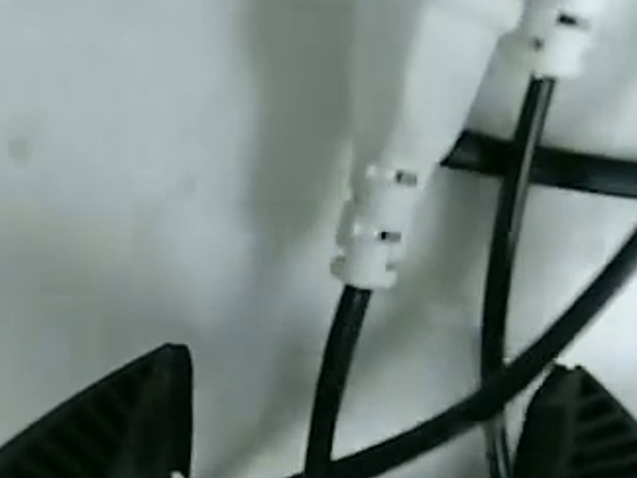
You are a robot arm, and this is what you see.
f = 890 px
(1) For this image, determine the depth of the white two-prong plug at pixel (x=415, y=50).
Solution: 11.6 centimeters.
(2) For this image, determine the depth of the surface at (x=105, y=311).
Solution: 13.0 centimeters.
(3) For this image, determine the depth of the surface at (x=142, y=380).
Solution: 11.8 centimeters.
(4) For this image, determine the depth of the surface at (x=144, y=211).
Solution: 12.6 centimeters.
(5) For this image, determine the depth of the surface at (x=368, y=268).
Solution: 12.2 centimeters.
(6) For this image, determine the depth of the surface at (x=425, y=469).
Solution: 13.9 centimeters.
